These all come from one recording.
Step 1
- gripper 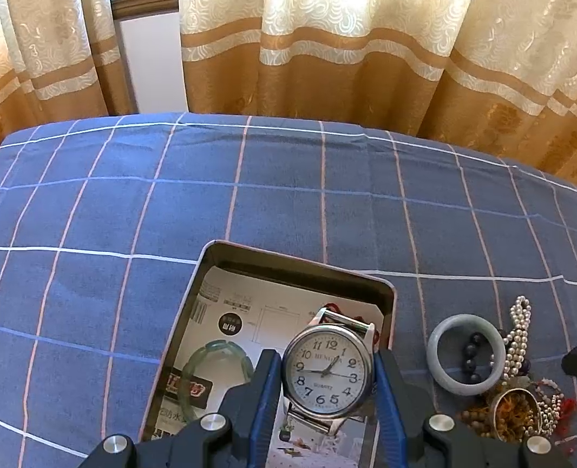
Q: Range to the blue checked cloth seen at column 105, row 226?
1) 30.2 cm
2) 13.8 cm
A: 1)
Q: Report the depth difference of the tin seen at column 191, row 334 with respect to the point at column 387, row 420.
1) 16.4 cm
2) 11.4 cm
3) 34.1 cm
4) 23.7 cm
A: 1)
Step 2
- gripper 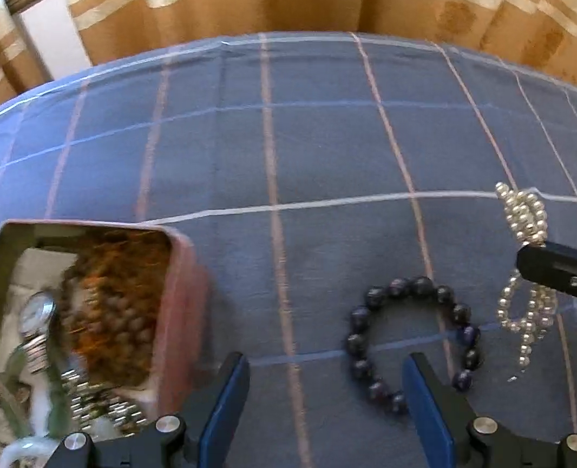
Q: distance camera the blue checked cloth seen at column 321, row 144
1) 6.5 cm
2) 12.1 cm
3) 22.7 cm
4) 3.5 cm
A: 3)
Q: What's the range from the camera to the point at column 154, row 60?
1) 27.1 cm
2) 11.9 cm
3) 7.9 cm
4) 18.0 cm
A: 1)
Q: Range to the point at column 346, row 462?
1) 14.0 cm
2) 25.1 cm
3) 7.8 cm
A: 1)
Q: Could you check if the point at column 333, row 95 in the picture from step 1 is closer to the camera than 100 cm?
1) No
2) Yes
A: 2)
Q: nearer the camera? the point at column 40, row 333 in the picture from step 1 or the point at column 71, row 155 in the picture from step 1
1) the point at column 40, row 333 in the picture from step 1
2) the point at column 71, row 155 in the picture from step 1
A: 1)
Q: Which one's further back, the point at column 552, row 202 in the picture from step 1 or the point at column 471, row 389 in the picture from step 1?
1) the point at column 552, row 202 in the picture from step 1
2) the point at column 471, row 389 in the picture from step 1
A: 1)
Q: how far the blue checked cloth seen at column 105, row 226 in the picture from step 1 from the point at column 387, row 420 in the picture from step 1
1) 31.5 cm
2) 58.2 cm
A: 1)
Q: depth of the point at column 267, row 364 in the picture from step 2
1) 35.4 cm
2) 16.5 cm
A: 2)
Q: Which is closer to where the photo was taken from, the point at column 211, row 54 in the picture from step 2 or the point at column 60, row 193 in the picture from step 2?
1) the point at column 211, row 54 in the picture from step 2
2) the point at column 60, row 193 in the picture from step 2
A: 2)
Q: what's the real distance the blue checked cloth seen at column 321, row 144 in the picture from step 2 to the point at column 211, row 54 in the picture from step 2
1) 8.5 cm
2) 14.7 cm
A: 2)
